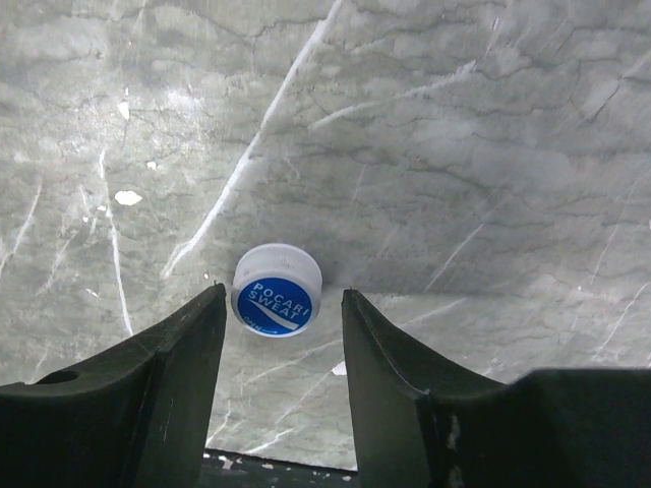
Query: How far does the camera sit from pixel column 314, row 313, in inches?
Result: 5.7 in
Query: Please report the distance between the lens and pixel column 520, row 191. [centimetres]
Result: 13.9 cm
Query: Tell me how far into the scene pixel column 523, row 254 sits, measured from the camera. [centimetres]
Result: 15.1 cm
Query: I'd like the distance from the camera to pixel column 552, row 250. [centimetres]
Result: 15.0 cm
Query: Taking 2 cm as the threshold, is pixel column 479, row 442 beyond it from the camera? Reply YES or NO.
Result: YES
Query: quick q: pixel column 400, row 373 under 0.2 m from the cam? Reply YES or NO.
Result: YES
